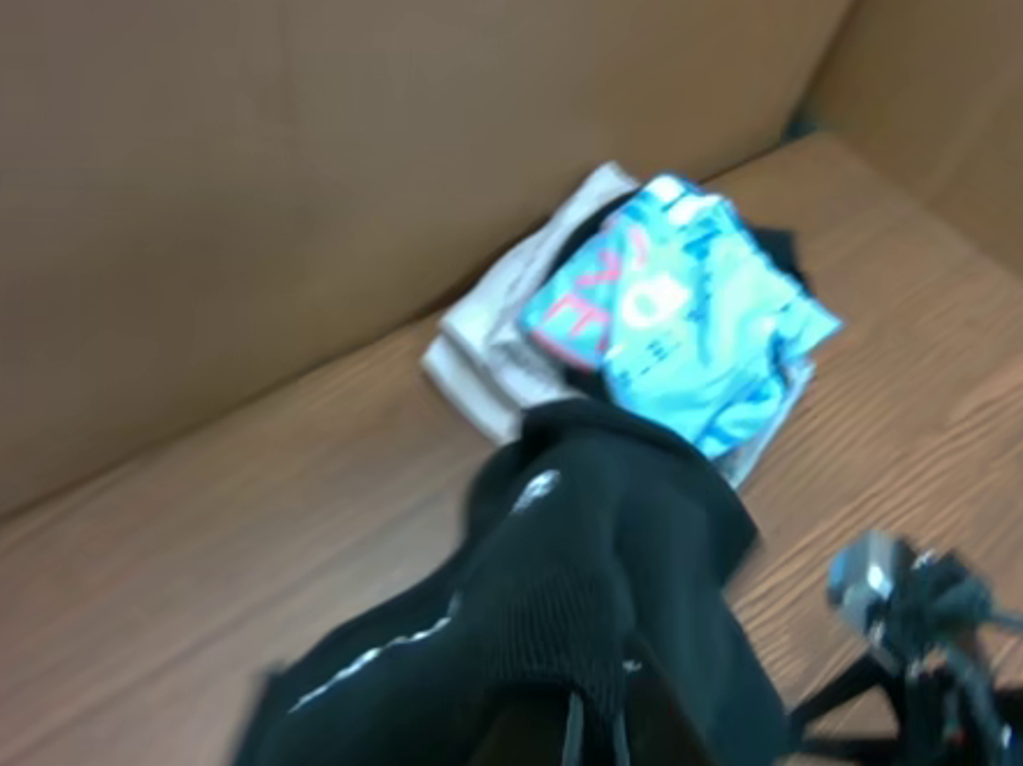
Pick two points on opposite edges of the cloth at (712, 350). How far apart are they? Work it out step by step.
True size ≈ 20.4 cm
Edge pixels: (593, 236), (780, 416)
Size in pixels = √((780 − 593)² + (416 − 236)²) = 260 px
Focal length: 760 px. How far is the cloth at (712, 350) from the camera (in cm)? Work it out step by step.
Depth = focal length × true size / size in pixels = 760 × 20.4 / 260 = 59.6 cm
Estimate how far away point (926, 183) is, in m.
0.90
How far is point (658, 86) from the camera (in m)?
0.69
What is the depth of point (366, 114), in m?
0.48
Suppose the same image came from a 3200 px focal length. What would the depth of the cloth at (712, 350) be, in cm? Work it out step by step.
Depth = focal length × true size / size in pixels = 3200 × 20.4 / 260 = 251.1 cm
